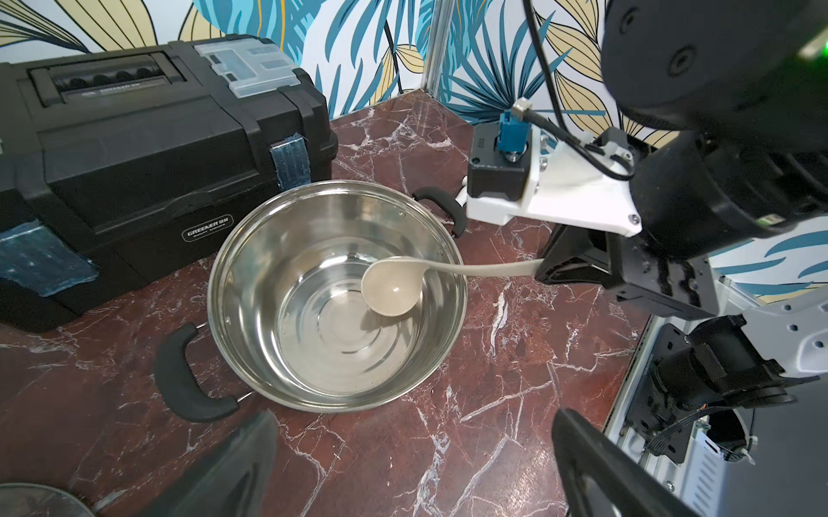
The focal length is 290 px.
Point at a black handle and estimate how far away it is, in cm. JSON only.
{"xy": [188, 401], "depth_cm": 21.4}
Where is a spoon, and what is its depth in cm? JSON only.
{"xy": [392, 278], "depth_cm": 38.6}
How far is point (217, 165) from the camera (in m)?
0.336
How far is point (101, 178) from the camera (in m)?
0.271
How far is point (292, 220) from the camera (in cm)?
36.1
